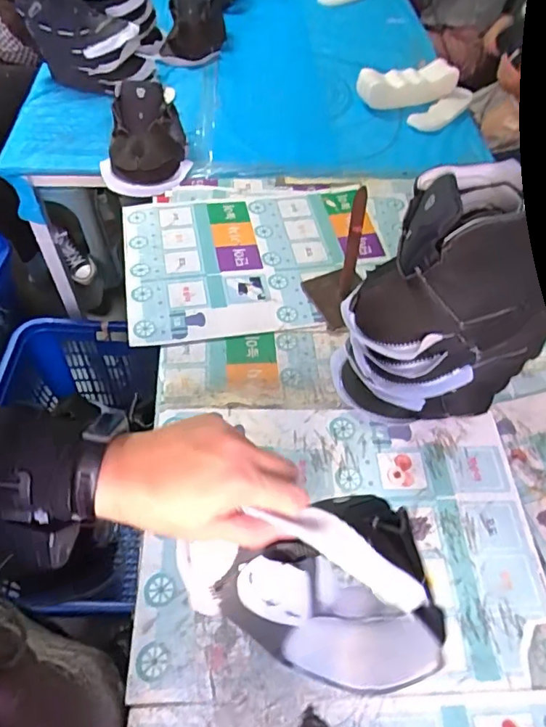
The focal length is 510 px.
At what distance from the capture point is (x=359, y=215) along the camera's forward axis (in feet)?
2.837

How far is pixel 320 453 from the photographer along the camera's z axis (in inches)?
30.60

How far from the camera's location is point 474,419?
0.813 m

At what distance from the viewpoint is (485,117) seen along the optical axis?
183.5 cm

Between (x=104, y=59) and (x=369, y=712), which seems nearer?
(x=369, y=712)

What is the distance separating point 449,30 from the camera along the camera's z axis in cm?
229.3

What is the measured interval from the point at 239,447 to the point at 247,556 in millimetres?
144

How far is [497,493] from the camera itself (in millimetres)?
746

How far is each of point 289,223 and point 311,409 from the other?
47.7 centimetres

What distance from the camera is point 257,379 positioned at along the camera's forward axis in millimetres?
861

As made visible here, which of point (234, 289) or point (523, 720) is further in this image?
point (234, 289)

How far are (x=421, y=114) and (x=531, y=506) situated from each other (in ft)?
3.695

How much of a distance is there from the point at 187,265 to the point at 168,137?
377 millimetres

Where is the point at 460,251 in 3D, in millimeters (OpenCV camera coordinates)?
(216, -129, 585)

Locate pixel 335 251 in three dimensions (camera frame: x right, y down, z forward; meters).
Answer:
(0.130, -0.234, 1.064)

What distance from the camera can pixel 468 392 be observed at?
2.563 feet

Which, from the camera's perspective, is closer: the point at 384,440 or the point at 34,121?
the point at 384,440

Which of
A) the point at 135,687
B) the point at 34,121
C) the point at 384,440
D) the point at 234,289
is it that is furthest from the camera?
the point at 34,121

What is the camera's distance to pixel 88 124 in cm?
127.3

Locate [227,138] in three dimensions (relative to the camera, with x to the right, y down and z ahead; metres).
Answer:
(-0.120, -0.597, 1.348)

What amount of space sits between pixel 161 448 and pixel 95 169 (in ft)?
3.434

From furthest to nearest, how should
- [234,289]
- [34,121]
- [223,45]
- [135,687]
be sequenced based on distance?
1. [223,45]
2. [34,121]
3. [234,289]
4. [135,687]

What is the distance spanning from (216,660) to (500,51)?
1.843m
